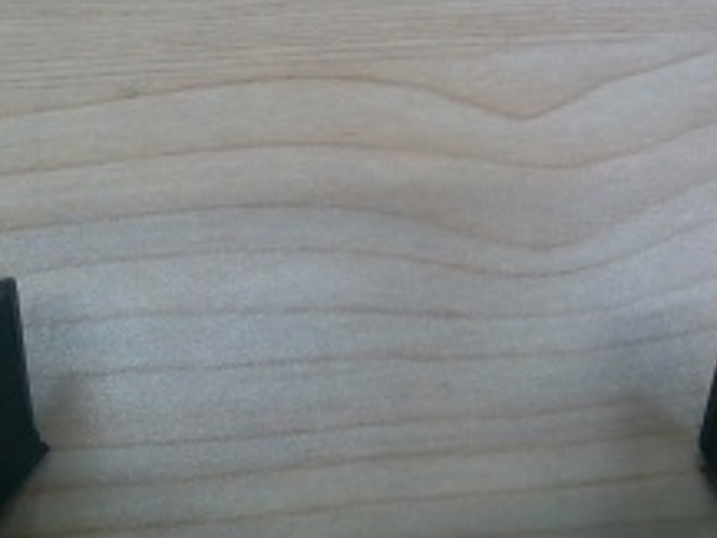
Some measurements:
I'd like the distance from the camera to the surface at x=104, y=519. Give it in cm.
=> approx. 9.1cm
depth from camera for the surface at x=94, y=34
Give it in cm.
=> approx. 12.7cm
How far away from the viewer does the surface at x=67, y=509 sit (cm)?
=> approx. 9.1cm
Say the depth of the surface at x=229, y=295. Give it in cm.
=> approx. 10.6cm
What depth does the camera see the surface at x=556, y=529 at (cm)?
=> approx. 9.4cm
What is the depth value of the surface at x=375, y=348 (cm)?
=> approx. 10.4cm
